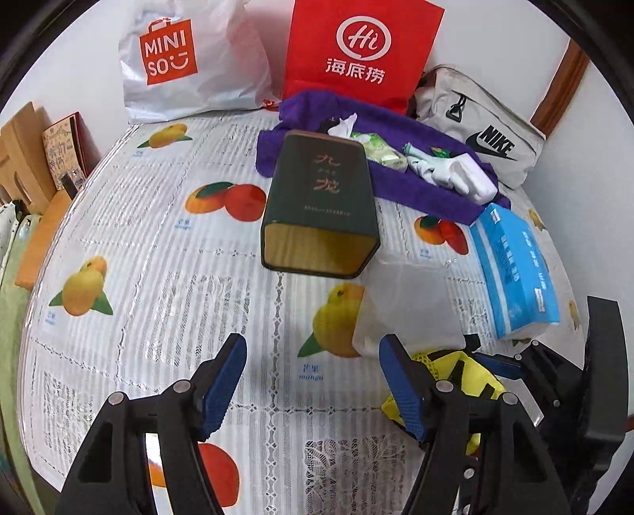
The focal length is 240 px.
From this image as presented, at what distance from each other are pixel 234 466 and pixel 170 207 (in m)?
0.234

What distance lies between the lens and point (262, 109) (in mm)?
328

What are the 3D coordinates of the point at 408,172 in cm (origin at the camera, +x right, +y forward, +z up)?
(13.1, 29.5, 14.1)

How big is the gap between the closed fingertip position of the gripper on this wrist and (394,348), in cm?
4.8

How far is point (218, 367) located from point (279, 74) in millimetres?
451

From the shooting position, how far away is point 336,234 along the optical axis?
15.3 cm

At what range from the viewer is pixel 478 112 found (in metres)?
0.306

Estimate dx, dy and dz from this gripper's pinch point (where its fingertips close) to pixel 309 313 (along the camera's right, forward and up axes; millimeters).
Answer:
(-3, 54, 5)

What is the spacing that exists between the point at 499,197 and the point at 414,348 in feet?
0.980

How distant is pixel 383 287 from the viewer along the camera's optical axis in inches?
8.19

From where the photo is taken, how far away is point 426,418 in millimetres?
63

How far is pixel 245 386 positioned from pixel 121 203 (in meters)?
0.235

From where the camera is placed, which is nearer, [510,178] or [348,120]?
[348,120]

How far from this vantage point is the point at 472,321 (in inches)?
8.22

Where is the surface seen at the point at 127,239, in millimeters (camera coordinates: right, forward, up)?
(-179, 183, 34)

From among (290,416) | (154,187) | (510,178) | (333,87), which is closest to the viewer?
(290,416)

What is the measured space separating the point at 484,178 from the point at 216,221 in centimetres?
36.0

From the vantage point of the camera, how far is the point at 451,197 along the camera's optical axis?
0.245m

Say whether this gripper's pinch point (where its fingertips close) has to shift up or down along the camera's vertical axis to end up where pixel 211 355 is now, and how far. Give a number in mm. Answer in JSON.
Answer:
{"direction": "down", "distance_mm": 22}

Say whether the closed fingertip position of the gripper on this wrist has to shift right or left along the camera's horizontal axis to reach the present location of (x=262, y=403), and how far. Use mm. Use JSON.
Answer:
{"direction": "left", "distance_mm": 34}

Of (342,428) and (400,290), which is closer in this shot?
(342,428)

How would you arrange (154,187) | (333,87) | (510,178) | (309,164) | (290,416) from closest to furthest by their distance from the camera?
(290,416) → (309,164) → (154,187) → (333,87) → (510,178)

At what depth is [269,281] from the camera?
0.192 meters

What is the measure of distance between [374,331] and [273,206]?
0.395 feet

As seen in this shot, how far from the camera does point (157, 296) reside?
0.167 m

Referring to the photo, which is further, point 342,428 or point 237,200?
point 237,200

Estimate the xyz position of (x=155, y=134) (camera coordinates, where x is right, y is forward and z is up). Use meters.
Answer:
(-0.234, 0.262, 0.209)
